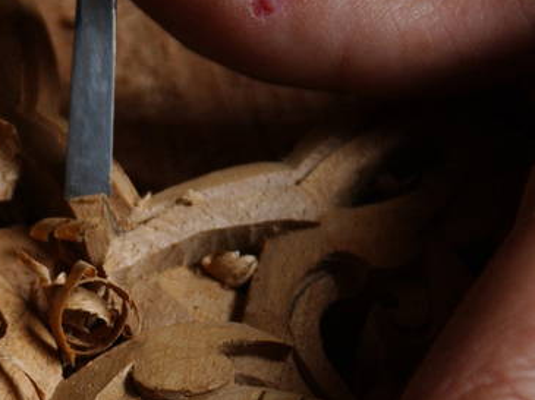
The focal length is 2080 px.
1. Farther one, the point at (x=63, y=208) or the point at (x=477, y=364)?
The point at (x=63, y=208).
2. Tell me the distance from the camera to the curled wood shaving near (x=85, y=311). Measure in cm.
27.1 cm.
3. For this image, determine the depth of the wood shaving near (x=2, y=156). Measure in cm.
29.4 cm.
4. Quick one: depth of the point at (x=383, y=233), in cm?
29.0 cm.
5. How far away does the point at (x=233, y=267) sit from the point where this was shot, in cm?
28.3 cm.
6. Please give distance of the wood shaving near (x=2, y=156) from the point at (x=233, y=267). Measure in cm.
3.8 cm.
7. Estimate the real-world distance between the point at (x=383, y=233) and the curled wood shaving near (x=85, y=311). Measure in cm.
4.7 cm.
